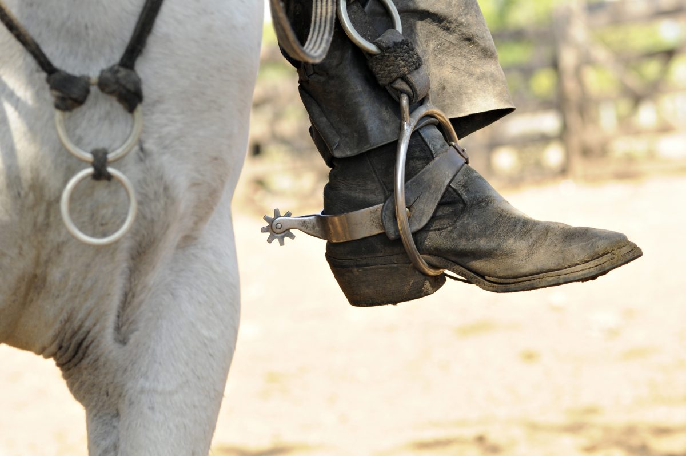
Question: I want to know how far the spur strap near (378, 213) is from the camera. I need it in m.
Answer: ~1.201 m

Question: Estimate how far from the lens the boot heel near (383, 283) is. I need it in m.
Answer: ~1.236 m

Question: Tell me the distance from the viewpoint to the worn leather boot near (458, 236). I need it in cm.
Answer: ~120.3 cm

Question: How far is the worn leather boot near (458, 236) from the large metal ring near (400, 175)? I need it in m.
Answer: ~0.089 m

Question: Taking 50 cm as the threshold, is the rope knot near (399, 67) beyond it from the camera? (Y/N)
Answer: Y

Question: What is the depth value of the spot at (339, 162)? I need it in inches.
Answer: ~48.5 in

